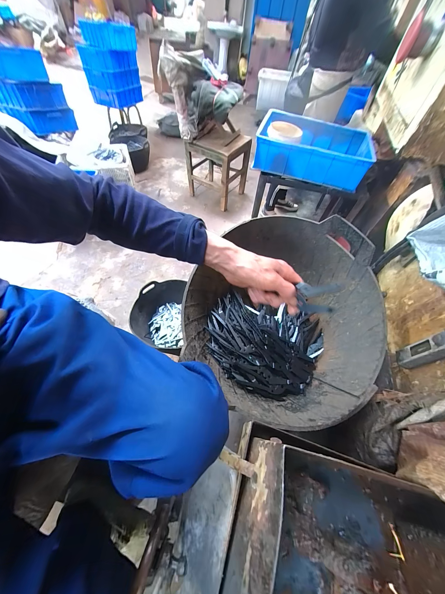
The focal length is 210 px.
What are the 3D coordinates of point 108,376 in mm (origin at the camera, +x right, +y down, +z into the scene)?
(-129, 90, 238)

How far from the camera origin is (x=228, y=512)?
11.69 inches

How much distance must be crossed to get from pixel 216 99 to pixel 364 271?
168.8 centimetres

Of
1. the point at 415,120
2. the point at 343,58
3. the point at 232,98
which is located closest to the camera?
the point at 415,120

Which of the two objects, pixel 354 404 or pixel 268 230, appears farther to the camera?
pixel 268 230

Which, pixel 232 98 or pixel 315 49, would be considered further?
pixel 232 98

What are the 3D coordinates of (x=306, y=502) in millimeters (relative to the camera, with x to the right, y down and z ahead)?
(136, 334, 343)

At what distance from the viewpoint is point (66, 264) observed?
5.197 feet

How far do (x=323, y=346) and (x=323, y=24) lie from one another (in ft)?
5.06

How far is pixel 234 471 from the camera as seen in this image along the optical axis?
31.8 cm

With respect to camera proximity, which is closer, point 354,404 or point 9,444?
point 9,444

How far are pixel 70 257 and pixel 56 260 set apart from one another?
0.13m

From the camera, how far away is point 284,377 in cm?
45.7

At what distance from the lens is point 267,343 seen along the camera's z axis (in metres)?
0.51

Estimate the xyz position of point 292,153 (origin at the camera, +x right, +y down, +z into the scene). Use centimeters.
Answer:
(31.3, -63.7, 93.8)

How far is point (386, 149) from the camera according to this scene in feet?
3.66

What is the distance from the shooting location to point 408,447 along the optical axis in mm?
310

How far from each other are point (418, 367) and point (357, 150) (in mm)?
1173

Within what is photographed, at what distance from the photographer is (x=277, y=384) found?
0.45m

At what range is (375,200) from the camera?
4.719 feet

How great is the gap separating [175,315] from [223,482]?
0.99 m

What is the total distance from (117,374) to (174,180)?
2.60 m

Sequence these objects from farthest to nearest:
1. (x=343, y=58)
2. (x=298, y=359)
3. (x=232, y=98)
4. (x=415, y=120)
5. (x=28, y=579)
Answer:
(x=232, y=98)
(x=343, y=58)
(x=298, y=359)
(x=415, y=120)
(x=28, y=579)
